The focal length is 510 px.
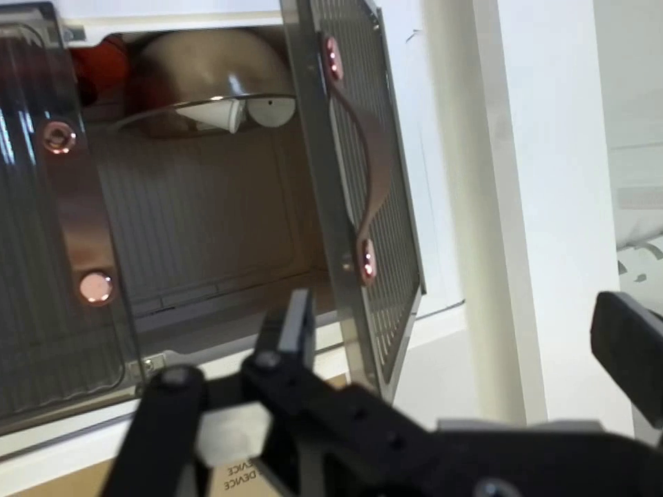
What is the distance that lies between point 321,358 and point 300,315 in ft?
0.738

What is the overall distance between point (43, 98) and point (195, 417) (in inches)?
9.09

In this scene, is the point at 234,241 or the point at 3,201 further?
the point at 234,241

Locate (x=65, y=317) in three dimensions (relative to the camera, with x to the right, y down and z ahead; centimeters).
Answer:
(-14.1, 3.7, 27.9)

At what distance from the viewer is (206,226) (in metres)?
0.616

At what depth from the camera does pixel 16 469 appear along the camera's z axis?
27.7 centimetres

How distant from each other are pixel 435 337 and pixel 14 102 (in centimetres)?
29.8

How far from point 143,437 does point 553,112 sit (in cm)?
69.1

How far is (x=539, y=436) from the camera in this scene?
0.093 m

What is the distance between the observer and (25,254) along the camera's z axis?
27.0 centimetres

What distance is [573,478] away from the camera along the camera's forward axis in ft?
0.273

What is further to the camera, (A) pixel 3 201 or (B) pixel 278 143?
(B) pixel 278 143

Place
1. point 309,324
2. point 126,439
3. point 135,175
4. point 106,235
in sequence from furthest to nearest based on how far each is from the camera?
point 135,175 > point 106,235 > point 309,324 > point 126,439

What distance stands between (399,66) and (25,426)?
0.315 metres

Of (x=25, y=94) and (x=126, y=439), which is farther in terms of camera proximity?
(x=25, y=94)

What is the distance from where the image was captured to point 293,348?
0.402ft

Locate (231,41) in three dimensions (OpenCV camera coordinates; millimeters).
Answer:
(-85, -178, 440)

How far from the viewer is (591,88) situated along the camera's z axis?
684 mm

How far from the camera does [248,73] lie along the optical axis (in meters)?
0.439

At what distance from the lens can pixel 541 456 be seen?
0.088m

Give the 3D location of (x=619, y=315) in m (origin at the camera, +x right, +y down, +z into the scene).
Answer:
(0.083, 0.019, 0.142)

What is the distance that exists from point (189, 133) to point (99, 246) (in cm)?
35.0

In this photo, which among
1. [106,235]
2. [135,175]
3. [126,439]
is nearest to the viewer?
[126,439]
